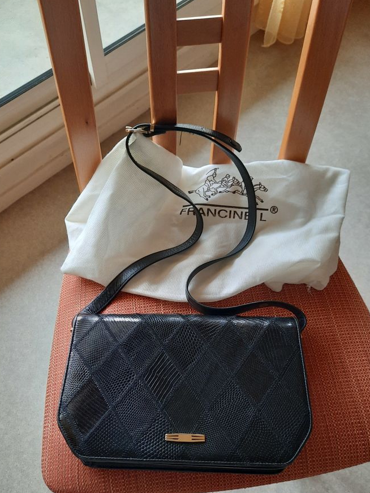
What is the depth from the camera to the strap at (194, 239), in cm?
55.0
